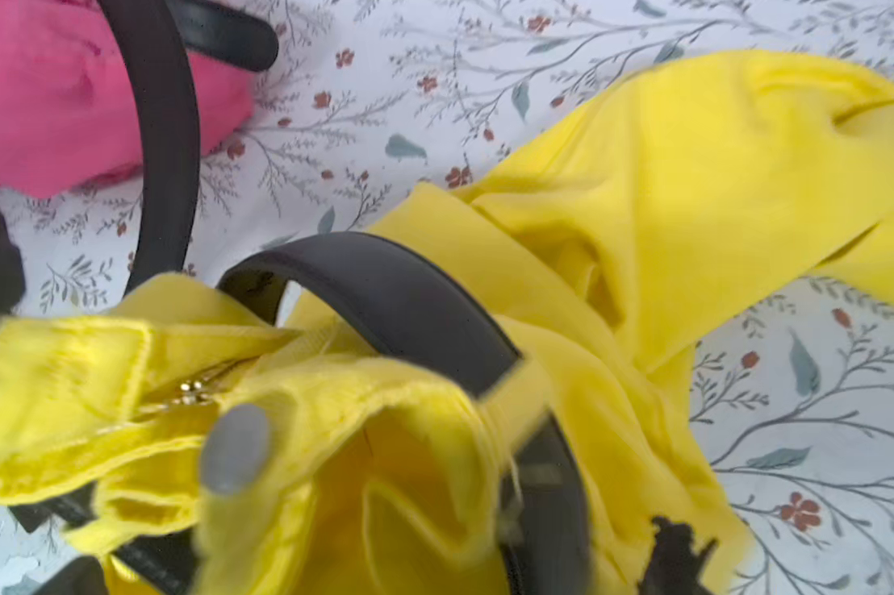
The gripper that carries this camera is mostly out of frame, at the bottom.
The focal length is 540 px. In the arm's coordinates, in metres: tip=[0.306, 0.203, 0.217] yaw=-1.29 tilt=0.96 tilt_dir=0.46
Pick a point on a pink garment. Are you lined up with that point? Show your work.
Pink garment: at (2, 85)
Spot straight below the gripper: (480, 586)
Gap right in the picture: about -0.300 m
Gap up in the picture: about 0.291 m
Picture right, in the arm's axes = (cos(yaw), sin(yaw)) = (cos(-1.29), sin(-1.29)) = (0.277, -0.961)
Picture up, in the arm's axes = (-sin(yaw), cos(yaw)) = (0.961, 0.277)
Move = gap right * picture right + gap up * picture up = -0.300 * (0.277, -0.961) + 0.291 * (0.961, 0.277) = (0.197, 0.369) m
Goal = tip + move = (0.306, 0.203) + (0.197, 0.369) = (0.503, 0.572) m
Distance to move = sqrt(0.197^2 + 0.369^2) = 0.418 m
Lined up (within 0.02 m)? 0.418 >= 0.02, so no
